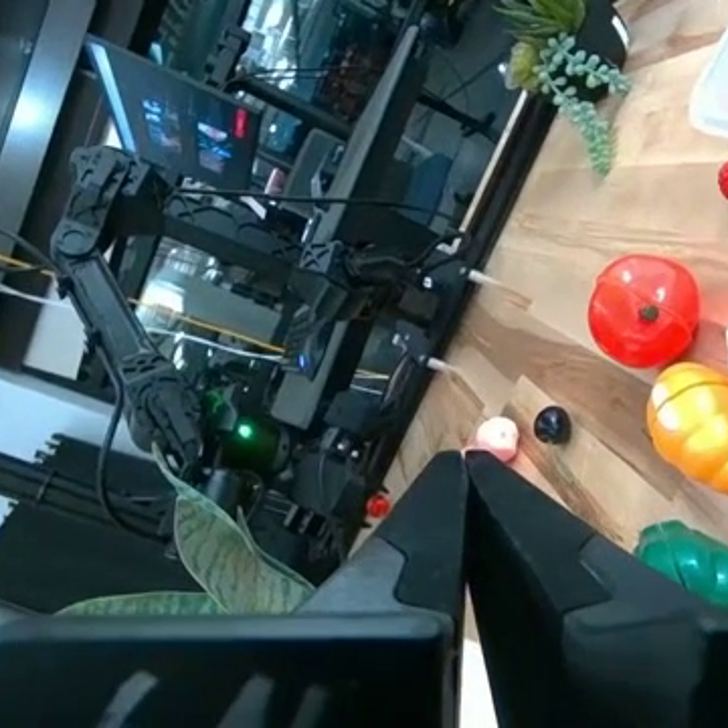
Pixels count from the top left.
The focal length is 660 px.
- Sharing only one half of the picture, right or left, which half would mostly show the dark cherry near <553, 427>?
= right
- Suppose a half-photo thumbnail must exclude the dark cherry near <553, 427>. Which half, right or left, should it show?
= left
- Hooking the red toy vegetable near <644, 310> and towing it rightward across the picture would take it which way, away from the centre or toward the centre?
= away from the centre
